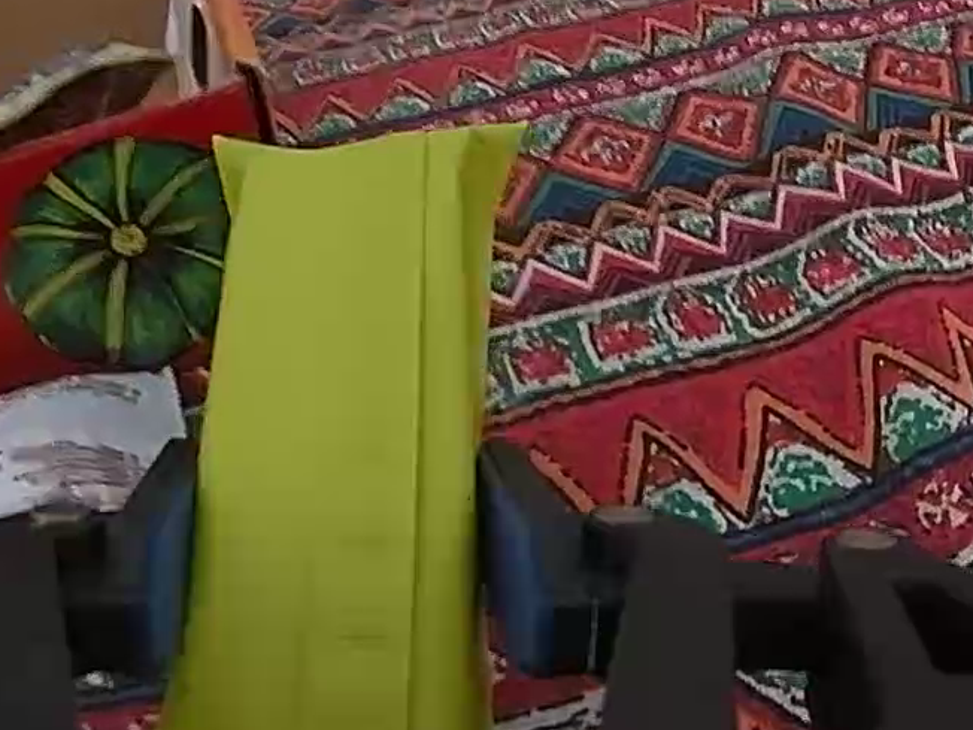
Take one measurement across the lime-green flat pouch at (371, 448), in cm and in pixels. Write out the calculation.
True size ≈ 3.1 cm
Edges: (199, 439), (476, 454)
Apparent size = sqrt((476 - 199)^2 + (454 - 439)^2) = 277 px
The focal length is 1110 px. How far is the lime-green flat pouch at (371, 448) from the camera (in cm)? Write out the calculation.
Depth = focal length * true size / apparent size = 1110 * 3.1 / 277 = 12.4 cm
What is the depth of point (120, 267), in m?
0.249
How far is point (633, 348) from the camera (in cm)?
23.7
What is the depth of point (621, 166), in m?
0.309
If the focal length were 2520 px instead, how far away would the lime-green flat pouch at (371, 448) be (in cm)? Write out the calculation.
Depth = focal length * true size / apparent size = 2520 * 3.1 / 277 = 28.2 cm
